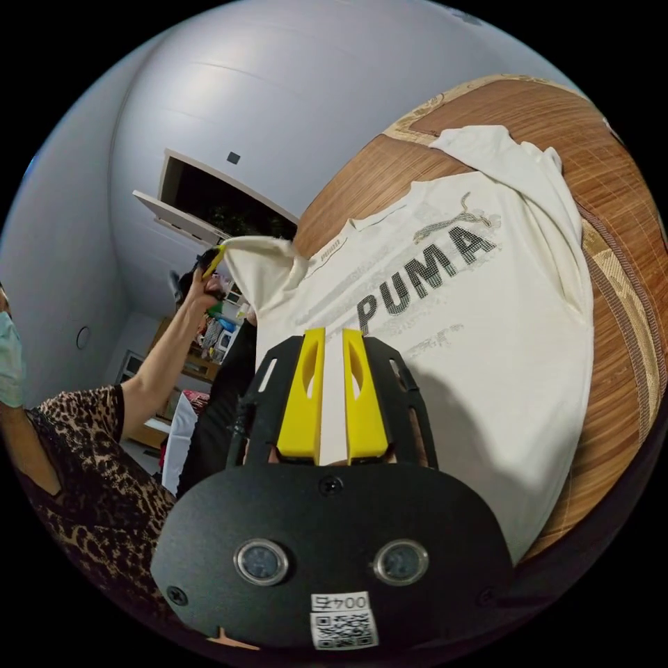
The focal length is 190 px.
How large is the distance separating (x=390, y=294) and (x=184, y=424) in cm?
156.8

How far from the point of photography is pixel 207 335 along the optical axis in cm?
258.1

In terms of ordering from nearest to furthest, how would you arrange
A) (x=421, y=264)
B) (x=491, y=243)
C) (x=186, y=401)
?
(x=491, y=243)
(x=421, y=264)
(x=186, y=401)

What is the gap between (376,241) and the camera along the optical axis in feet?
1.17

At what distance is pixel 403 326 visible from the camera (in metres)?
0.24

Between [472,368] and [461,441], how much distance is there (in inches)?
2.63

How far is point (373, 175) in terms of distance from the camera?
544 mm

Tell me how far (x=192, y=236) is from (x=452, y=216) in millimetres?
3189

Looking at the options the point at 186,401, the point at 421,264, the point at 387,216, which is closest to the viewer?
the point at 421,264

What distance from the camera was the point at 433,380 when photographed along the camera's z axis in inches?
7.13

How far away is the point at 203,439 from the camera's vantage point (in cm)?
42.6

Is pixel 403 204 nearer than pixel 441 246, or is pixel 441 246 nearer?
pixel 441 246

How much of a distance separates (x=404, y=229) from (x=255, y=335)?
592mm

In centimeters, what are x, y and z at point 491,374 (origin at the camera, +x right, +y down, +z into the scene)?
(13.8, 3.1, 13.7)

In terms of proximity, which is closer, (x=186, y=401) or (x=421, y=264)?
(x=421, y=264)

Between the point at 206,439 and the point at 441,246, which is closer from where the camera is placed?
the point at 441,246

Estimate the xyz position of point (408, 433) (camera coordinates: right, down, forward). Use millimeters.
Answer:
(27, 35, 65)

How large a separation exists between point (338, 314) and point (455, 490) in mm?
342

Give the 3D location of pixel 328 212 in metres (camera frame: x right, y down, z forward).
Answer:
(-0.031, -0.562, 0.767)

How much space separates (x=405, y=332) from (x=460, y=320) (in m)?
0.07

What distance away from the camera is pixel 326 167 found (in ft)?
4.33

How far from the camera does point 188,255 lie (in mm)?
2436

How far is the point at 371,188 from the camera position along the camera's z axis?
501 mm
